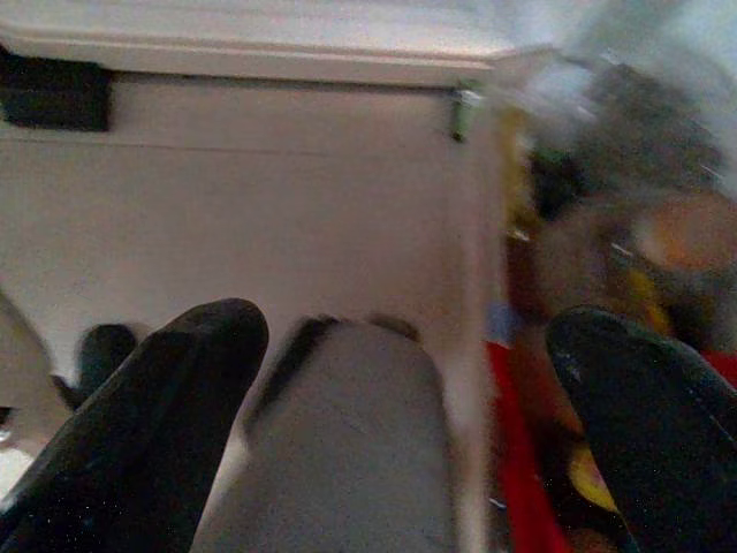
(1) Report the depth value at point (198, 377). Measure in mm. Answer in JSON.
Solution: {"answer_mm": 71}
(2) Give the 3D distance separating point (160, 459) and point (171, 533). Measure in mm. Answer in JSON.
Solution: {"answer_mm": 13}
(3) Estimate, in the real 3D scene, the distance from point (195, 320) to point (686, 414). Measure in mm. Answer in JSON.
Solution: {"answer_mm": 79}
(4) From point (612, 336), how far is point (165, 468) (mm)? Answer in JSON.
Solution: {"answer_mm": 74}
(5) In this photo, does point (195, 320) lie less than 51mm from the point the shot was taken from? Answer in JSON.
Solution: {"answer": false}
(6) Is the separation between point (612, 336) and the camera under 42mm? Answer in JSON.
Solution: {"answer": false}
